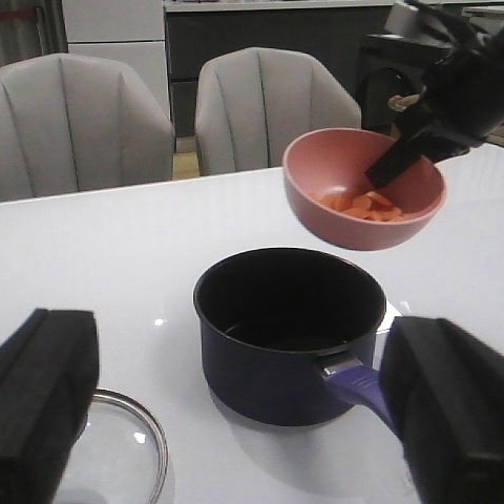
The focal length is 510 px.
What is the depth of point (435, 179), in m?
0.418
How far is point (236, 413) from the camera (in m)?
0.446
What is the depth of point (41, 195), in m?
1.316
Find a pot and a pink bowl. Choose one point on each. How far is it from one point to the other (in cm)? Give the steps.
Pot: pixel (291, 317), depth ≈ 55.3 cm
Pink bowl: pixel (326, 162), depth ≈ 46.9 cm
Difference across the image ≈ 15.8 cm
Depth difference = 55.3 - 46.9 = 8.4 cm
Total distance = sqrt(difference across the image^2 + depth difference^2) = sqrt(15.8^2 + 8.4^2) = 17.9 cm
